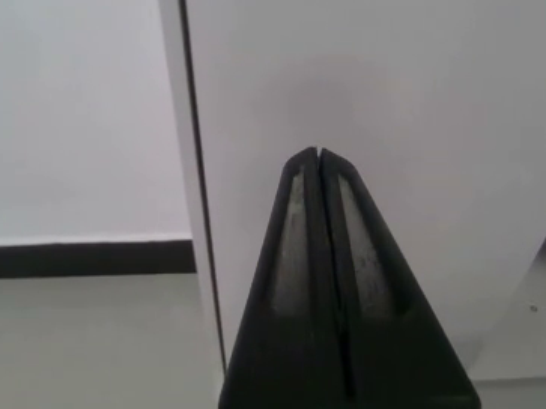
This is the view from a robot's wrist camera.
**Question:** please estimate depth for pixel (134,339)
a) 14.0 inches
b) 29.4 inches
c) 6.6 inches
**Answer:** b

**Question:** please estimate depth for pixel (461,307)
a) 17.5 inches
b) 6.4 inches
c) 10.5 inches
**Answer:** a

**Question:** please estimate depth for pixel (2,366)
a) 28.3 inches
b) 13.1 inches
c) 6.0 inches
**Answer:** a

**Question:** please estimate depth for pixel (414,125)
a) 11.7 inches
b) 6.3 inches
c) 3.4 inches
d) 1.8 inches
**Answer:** a

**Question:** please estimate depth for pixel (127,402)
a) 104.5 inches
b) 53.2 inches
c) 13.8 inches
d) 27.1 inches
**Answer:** d

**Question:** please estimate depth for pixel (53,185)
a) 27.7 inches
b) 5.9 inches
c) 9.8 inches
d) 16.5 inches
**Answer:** a

